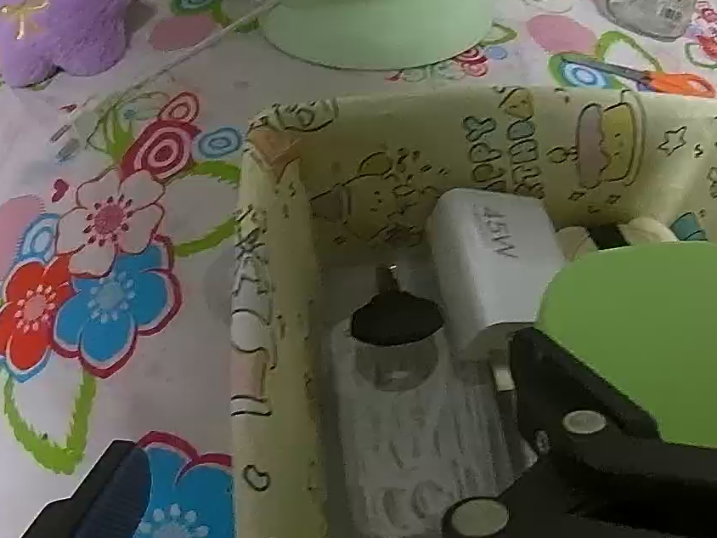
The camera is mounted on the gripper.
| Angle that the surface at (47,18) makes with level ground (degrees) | 77 degrees |
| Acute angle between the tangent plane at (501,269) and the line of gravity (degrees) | 79 degrees |
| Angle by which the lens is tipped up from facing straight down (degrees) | 31 degrees |
